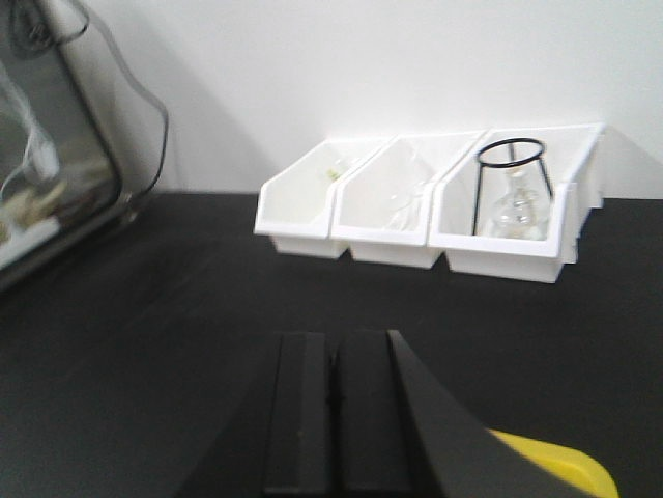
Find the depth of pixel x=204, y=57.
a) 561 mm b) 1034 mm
b) 1034 mm
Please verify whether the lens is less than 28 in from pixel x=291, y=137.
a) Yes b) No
b) No
